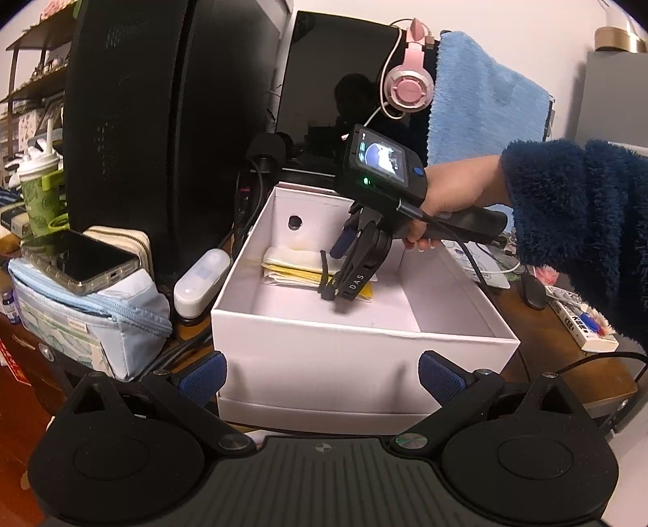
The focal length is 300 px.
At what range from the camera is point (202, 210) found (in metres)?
0.35

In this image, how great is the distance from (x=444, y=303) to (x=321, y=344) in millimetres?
188

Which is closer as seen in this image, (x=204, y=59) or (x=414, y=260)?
(x=204, y=59)

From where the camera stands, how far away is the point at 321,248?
43.8cm

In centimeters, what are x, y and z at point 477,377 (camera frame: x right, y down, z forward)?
(5.5, 3.4, 9.5)

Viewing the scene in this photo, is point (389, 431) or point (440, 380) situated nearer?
point (440, 380)

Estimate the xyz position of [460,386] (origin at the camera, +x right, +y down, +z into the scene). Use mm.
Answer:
(50, 38, 99)

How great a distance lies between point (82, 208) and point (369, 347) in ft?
1.19

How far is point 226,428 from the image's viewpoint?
2.54 inches

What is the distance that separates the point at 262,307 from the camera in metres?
0.34

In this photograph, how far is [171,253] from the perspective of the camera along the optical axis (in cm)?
31.1

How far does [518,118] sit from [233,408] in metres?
0.72

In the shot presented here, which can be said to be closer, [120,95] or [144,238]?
[120,95]

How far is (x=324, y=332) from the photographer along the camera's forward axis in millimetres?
163

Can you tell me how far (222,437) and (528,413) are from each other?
0.260 ft

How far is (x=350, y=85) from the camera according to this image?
47.1cm

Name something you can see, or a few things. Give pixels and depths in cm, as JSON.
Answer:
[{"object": "white box", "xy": [308, 357], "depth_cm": 17.1}]

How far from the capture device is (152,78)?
207 mm
